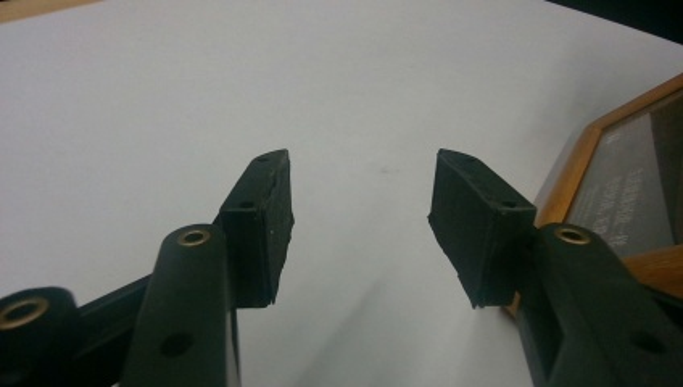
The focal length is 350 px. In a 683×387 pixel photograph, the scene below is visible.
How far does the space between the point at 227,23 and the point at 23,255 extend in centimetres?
24.5

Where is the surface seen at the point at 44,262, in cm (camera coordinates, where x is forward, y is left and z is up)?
(14.6, 12.5, -2.9)

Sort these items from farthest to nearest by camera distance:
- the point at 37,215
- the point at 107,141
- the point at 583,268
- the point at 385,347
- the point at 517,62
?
the point at 517,62 > the point at 107,141 > the point at 37,215 > the point at 385,347 > the point at 583,268

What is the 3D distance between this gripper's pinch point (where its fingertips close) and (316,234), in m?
0.071

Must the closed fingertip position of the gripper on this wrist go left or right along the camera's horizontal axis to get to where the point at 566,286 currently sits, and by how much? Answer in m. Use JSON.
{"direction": "right", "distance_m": 0.035}

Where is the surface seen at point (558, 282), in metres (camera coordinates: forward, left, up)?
(0.063, -0.039, -0.016)

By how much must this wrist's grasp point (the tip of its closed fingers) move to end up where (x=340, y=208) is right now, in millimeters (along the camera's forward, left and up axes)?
(77, 5, -13)

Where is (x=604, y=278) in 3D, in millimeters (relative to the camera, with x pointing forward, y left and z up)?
(62, -47, -15)

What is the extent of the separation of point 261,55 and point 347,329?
226mm

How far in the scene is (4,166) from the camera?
0.581 ft

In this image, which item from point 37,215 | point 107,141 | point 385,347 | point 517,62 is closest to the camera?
point 385,347

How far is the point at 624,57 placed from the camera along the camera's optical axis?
366mm

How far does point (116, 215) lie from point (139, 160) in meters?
0.038

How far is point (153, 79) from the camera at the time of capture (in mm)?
242

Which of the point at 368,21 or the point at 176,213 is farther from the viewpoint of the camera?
the point at 368,21

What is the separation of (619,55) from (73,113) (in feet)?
1.614

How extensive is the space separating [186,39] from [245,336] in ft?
0.825

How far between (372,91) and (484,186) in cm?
19.3

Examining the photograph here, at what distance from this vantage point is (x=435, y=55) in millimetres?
317

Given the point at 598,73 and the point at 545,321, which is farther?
the point at 598,73

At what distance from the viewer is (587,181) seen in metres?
0.197

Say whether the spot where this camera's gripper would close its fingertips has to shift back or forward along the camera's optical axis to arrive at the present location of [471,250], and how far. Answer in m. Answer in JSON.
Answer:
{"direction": "back", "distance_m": 0.019}

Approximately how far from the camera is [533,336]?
7.0cm

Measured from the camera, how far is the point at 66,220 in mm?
161

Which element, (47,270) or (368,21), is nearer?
(47,270)

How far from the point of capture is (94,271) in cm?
14.6

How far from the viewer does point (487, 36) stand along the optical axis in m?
0.361
